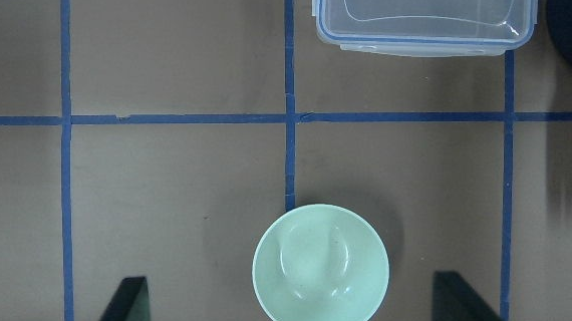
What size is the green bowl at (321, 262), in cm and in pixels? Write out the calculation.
True span ≈ 13.4 cm
Edge pixels: (272, 319), (368, 223)
Span in the image = √((368 - 272)² + (319 - 223)²) = 136 px
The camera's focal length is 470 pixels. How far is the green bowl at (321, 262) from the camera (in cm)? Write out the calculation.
Distance = focal length × true span / span in the image = 470 × 13.4 / 136 = 46.3 cm
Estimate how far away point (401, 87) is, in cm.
50.3
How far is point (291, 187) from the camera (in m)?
0.51
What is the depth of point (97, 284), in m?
0.51
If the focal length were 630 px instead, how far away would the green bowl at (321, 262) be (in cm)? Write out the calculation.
Distance = focal length × true span / span in the image = 630 × 13.4 / 136 = 62.1 cm
